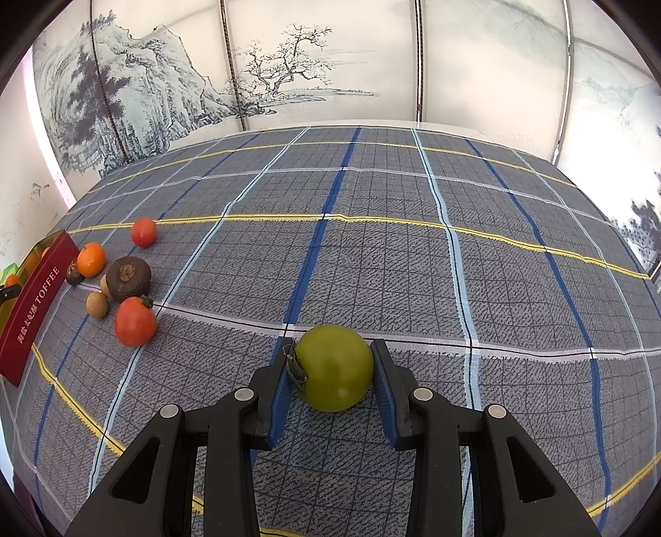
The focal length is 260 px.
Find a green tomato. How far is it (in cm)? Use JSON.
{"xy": [336, 358], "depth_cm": 9.6}
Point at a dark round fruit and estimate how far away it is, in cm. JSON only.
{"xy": [129, 274], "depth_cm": 15.3}
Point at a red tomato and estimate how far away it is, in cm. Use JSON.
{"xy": [136, 323], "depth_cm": 12.4}
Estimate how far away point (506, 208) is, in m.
0.213
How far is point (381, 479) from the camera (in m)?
0.083
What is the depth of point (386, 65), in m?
0.451
